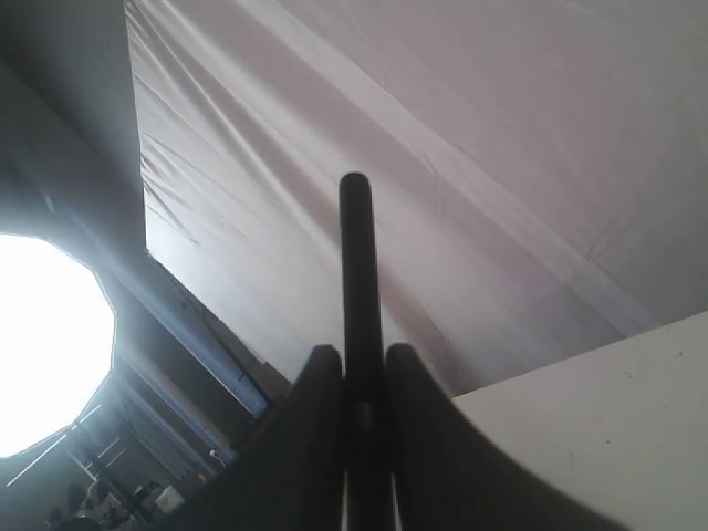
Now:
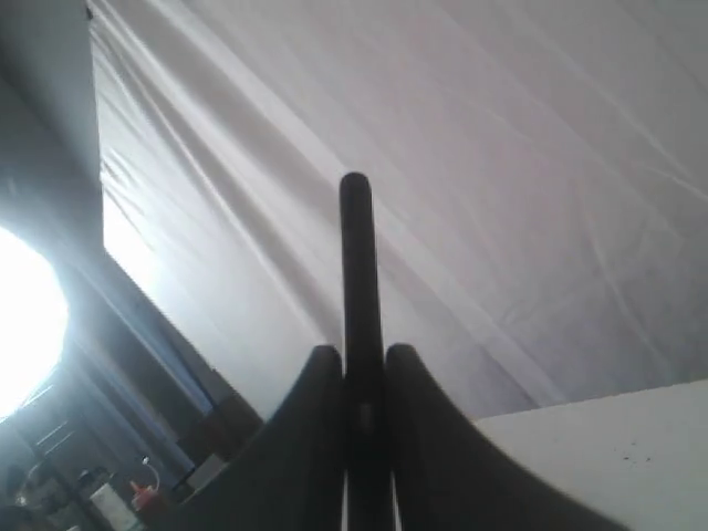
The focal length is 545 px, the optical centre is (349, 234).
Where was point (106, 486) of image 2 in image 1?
[169, 488]
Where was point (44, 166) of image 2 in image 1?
[81, 177]
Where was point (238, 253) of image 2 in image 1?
[286, 229]
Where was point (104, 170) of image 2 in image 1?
[144, 165]
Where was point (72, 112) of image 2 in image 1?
[105, 116]
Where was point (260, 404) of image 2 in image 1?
hidden
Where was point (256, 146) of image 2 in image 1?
[303, 102]
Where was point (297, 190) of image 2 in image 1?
[349, 144]
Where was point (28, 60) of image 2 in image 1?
[58, 69]
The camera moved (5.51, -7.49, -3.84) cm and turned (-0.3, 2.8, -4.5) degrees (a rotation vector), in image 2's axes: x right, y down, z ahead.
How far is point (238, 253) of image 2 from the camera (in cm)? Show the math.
Same point in image 1: (286, 229)
Lens distortion: small
Corrected for the turn = (286, 229) rotated by (0.3, -2.8, 4.5) degrees = (260, 220)
Shift in y = 220 - 253 = -33 px
Pixels from centre = 220 - 234 = -14 px
Depth = (focal length × move down - pixels from centre × move ahead) / shift = (545 × (-7.49) - (-14) × (-3.84)) / (-33) = (-4082.05 - 53.76) / (-33) = -4135.81 / (-33) = 125.3 cm
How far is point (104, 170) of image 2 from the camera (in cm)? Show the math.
Same point in image 1: (144, 165)
Lens distortion: small
Corrected for the turn = (144, 165) rotated by (0.3, -2.8, 4.5) degrees = (119, 143)
Shift in y = 143 - 170 = -27 px
Pixels from centre = 143 - 234 = -91 px
Depth = (focal length × move down - pixels from centre × move ahead) / shift = (545 × (-7.49) - (-91) × (-3.84)) / (-27) = (-4082.05 - 349.44) / (-27) = -4431.49 / (-27) = 164.1 cm
